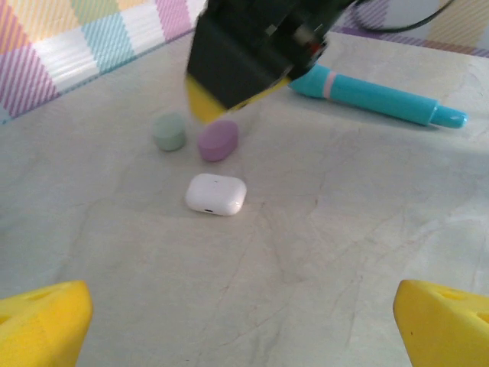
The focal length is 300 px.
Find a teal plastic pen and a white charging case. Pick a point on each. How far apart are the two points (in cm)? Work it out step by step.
Teal plastic pen: pixel (322, 83), depth ≈ 41.9 cm
White charging case: pixel (212, 194), depth ≈ 29.7 cm
Gap across the image ≈ 20.7 cm
Depth gap = 41.9 - 29.7 = 12.2 cm
Straight-line distance = sqrt(gap across the image^2 + depth gap^2) = sqrt(20.7^2 + 12.2^2) = 24.0 cm
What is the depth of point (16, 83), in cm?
48.2
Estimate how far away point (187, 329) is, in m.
0.229
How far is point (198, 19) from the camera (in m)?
0.175
